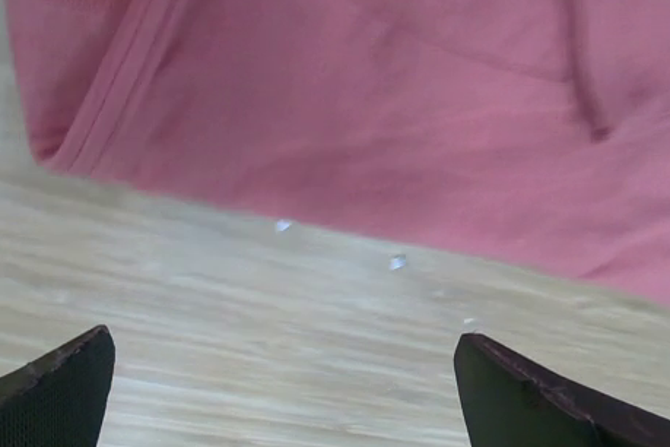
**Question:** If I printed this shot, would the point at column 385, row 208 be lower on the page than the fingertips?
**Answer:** no

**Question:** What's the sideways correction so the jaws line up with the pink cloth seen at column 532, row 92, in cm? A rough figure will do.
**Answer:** 8 cm right

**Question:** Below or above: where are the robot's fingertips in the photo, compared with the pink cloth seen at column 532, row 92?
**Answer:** below

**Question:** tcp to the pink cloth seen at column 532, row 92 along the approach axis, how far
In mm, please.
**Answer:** 89 mm

